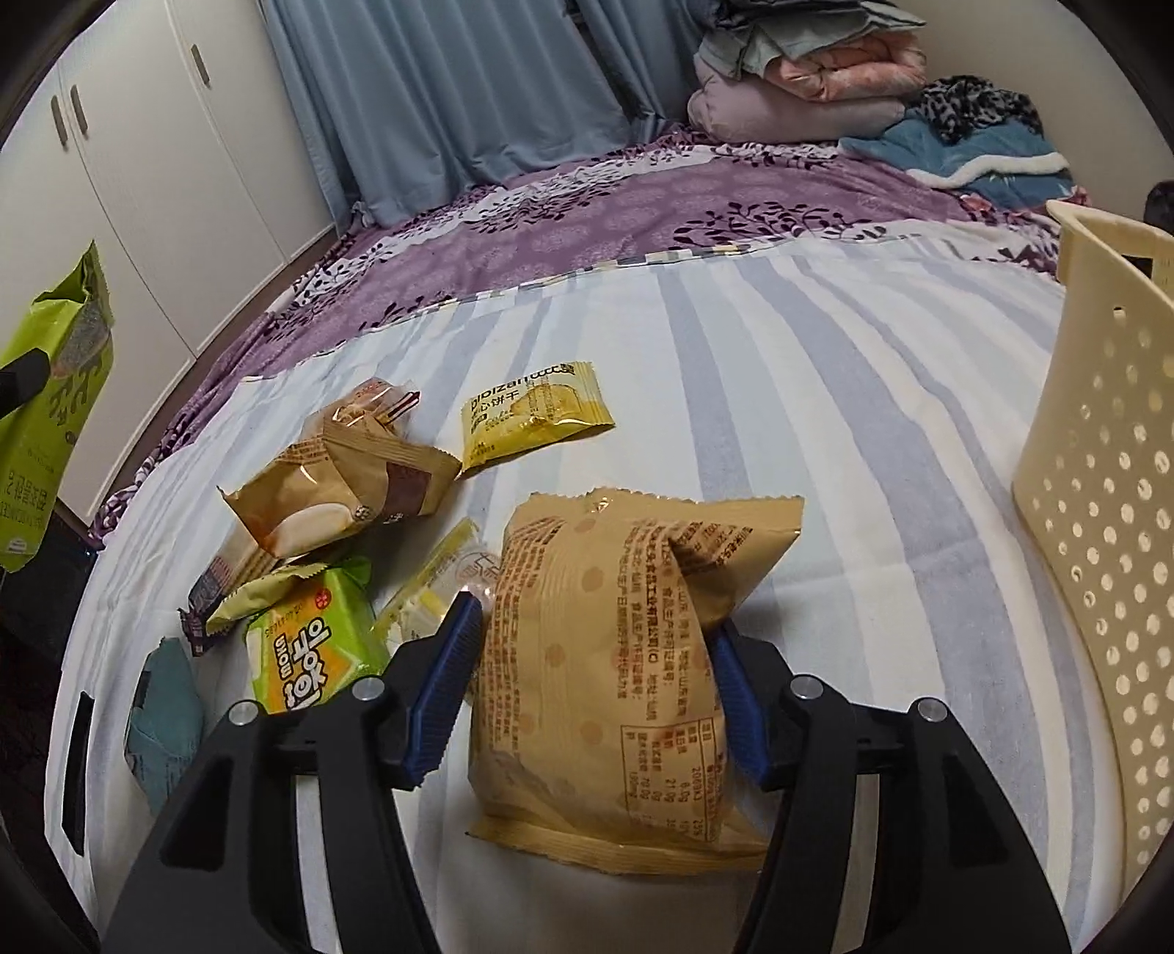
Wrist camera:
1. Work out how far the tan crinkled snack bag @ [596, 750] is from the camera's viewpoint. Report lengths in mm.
82 mm.
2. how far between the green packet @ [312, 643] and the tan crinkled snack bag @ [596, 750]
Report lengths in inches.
4.5 in.
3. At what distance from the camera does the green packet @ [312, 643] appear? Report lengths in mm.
135 mm.
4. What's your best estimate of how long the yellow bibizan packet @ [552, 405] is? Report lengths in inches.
2.7 in.
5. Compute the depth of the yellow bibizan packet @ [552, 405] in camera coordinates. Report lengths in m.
0.207 m.
